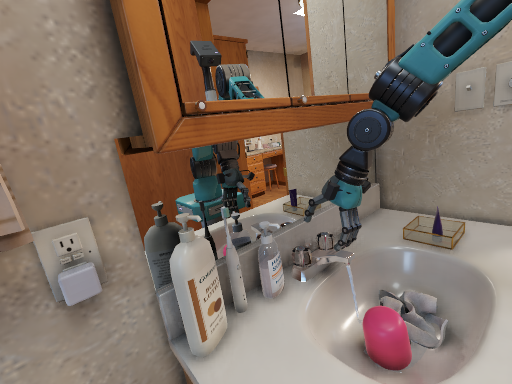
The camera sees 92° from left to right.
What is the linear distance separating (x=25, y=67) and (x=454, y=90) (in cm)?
104.7

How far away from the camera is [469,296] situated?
588 millimetres

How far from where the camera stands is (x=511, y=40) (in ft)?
2.178

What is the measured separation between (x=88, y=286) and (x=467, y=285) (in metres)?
0.803

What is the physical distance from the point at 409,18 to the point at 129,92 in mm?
910

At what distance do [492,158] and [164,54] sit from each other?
0.939 m

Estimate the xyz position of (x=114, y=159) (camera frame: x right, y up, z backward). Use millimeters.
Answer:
(-244, 56, -430)

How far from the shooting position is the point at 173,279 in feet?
1.398

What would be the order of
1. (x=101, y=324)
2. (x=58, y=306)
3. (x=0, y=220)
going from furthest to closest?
1. (x=101, y=324)
2. (x=58, y=306)
3. (x=0, y=220)

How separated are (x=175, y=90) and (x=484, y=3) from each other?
427 mm

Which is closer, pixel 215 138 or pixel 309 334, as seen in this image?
pixel 215 138

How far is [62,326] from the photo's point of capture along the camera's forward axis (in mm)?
405

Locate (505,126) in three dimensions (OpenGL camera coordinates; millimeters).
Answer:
(715, 188, -714)

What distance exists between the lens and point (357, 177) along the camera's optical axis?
1.536 feet

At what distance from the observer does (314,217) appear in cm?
76.8

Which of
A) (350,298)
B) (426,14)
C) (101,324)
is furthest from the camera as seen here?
(426,14)

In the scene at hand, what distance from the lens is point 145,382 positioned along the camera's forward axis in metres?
0.500

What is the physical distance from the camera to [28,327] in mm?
378

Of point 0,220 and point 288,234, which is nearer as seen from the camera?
point 0,220

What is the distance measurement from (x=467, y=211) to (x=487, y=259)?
0.923 ft

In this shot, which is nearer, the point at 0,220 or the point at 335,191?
the point at 0,220

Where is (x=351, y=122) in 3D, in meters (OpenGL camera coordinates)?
(0.168, 0.123, -0.440)

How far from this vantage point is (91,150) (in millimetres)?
408
